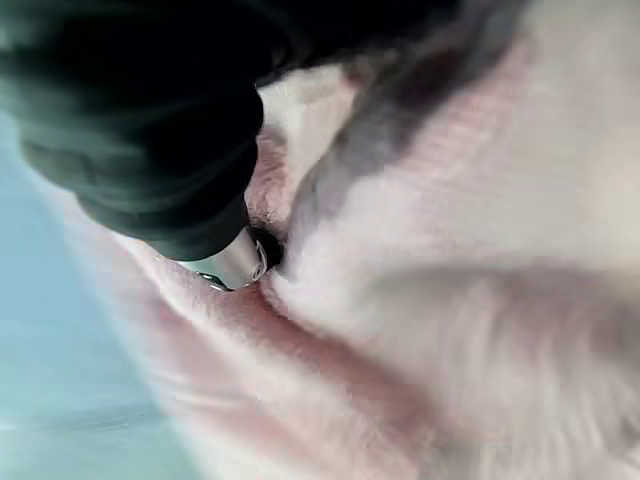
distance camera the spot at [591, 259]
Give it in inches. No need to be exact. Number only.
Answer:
5
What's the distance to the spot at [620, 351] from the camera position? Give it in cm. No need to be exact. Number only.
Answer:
10
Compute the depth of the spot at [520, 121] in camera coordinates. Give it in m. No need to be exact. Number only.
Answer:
0.11
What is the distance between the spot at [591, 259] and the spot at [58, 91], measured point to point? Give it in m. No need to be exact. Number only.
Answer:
0.16
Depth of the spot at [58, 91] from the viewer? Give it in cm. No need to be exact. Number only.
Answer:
4
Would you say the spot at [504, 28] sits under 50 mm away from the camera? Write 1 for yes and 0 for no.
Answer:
0
